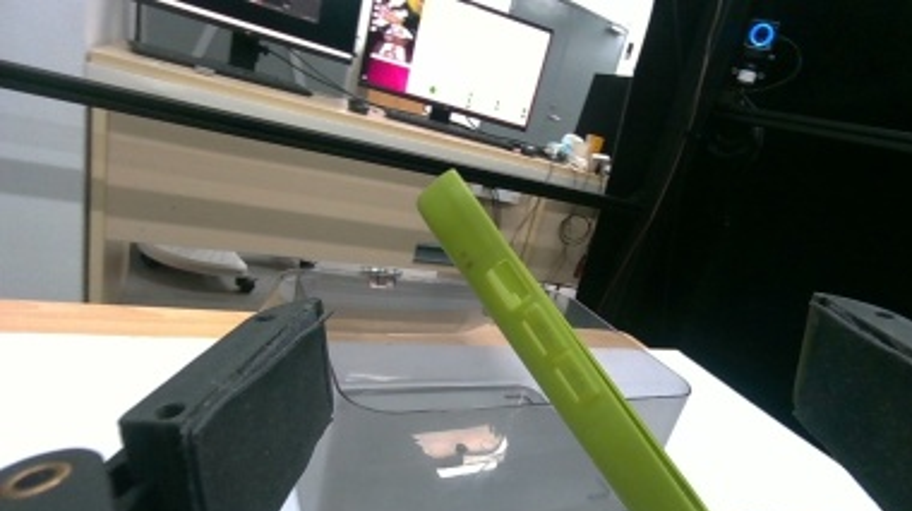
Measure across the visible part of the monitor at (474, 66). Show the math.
Real size ≈ 60.8 cm
Opposite edges: (366, 36), (539, 84)
Apparent size = sqrt((539 - 366)^2 + (84 - 36)^2) = 180 px
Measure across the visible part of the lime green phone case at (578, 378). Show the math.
Real size ≈ 1.4 cm
Opposite edges: (550, 399), (599, 364)
Apparent size = sqrt((599 - 550)^2 + (399 - 364)^2) = 60 px
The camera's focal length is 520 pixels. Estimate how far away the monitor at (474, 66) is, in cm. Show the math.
Depth = focal length * real size / apparent size = 520 * 60.8 / 180 = 175.6 cm
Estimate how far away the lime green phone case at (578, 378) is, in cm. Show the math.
Depth = focal length * real size / apparent size = 520 * 1.4 / 60 = 12.1 cm
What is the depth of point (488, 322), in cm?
44.6
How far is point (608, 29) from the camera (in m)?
5.357
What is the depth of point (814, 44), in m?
1.316
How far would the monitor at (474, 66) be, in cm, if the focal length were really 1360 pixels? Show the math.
Depth = focal length * real size / apparent size = 1360 * 60.8 / 180 = 459.4 cm
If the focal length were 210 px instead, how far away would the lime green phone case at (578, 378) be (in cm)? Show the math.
Depth = focal length * real size / apparent size = 210 * 1.4 / 60 = 4.9 cm
